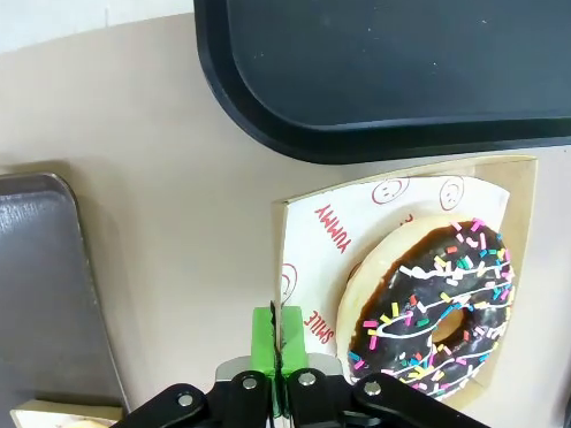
the spot at pixel (411,402) camera distance = 9.1 centimeters
camera-to-box at (295,257) distance = 14.8 centimeters
closest between the spot at pixel (287,289) and the spot at pixel (184,266) = the spot at pixel (287,289)
the sprinkled chocolate donut at (436,306) camera distance = 15.9 centimeters
